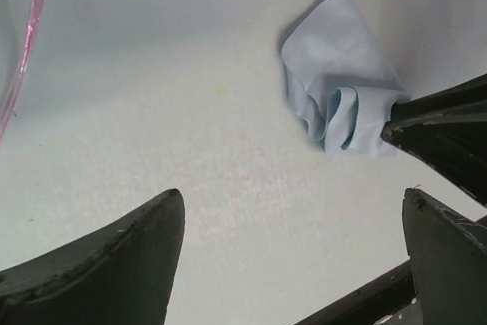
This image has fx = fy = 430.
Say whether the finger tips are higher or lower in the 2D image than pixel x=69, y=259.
Higher

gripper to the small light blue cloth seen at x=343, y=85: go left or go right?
Right

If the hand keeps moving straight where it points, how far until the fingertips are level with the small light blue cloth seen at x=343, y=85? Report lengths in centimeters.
11.3 cm

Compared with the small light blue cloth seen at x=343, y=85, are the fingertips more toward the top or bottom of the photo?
Bottom

